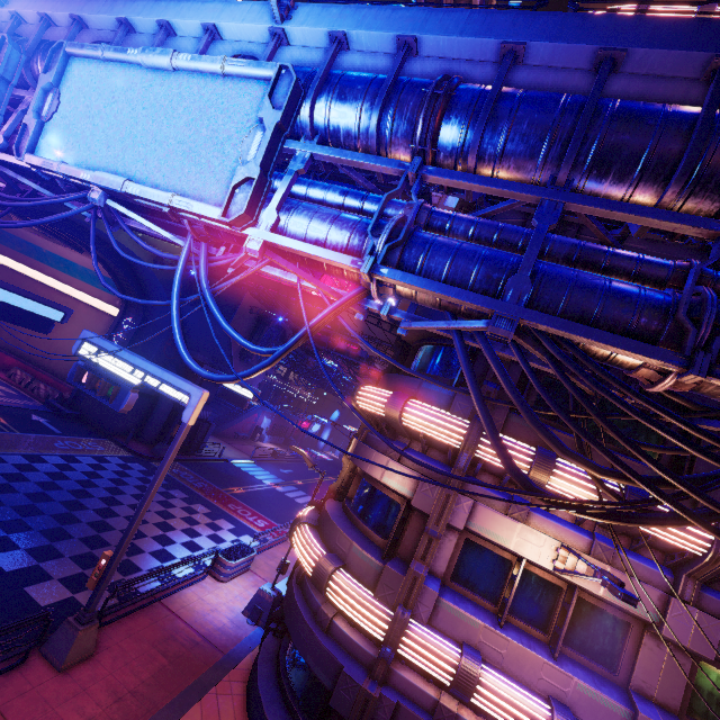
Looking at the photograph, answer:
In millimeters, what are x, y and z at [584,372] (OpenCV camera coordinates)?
(3434, 198, 5508)

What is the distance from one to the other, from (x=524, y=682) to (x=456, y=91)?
11.9m

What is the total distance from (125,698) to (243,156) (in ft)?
41.1

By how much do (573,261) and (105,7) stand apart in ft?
44.3

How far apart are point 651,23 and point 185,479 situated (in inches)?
1110

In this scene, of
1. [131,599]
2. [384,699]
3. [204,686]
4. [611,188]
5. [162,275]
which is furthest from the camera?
[162,275]

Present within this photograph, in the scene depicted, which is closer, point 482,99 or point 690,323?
point 690,323

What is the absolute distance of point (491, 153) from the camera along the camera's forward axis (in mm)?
6367

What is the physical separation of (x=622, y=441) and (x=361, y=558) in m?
6.58

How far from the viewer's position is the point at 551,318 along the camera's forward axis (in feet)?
17.9

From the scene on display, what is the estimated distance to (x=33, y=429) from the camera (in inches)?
840

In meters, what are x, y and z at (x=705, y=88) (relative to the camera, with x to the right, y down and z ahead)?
(5.39, -4.24, 5.61)

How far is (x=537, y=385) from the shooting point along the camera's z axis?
5797mm

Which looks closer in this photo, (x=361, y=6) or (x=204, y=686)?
(x=361, y=6)

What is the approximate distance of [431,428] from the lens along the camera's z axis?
29.9 ft

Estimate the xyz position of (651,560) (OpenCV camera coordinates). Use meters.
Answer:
(6.51, 4.48, 8.03)

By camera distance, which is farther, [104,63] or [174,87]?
[104,63]

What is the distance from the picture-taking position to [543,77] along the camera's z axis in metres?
6.45

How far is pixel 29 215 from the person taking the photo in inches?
778

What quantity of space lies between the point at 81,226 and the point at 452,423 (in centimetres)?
2545

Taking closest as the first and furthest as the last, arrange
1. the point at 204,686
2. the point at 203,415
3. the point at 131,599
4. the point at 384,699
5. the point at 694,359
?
the point at 694,359 < the point at 384,699 < the point at 204,686 < the point at 131,599 < the point at 203,415

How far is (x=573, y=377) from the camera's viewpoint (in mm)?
6379

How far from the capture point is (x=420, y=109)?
660 cm
